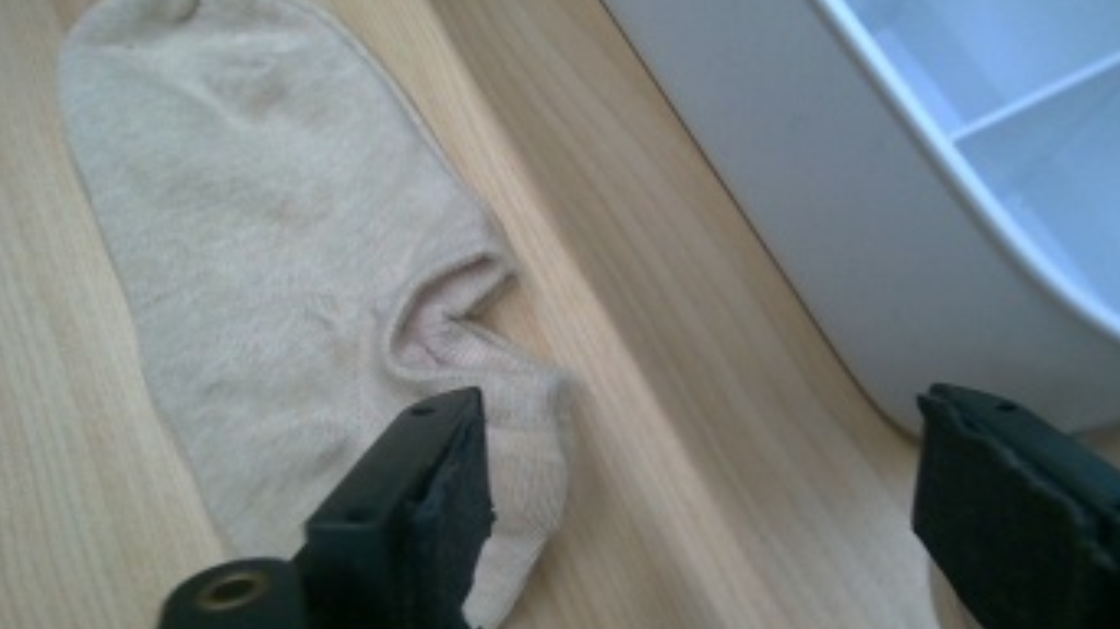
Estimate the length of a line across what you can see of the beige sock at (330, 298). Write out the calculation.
Real size: about 8.9 cm
Opposite edges: (148, 376), (494, 229)
Size in the image = sqrt((494 - 148)^2 + (376 - 229)^2) = 376 px
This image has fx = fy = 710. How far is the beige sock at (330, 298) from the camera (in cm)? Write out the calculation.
Distance from the camera = focal length * real size / size in the image = 710 * 8.9 / 376 = 16.8 cm
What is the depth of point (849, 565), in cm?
16.4
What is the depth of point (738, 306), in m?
0.182
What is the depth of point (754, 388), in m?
0.176
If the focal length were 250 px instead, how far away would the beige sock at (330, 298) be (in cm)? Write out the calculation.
Distance from the camera = focal length * real size / size in the image = 250 * 8.9 / 376 = 5.9 cm
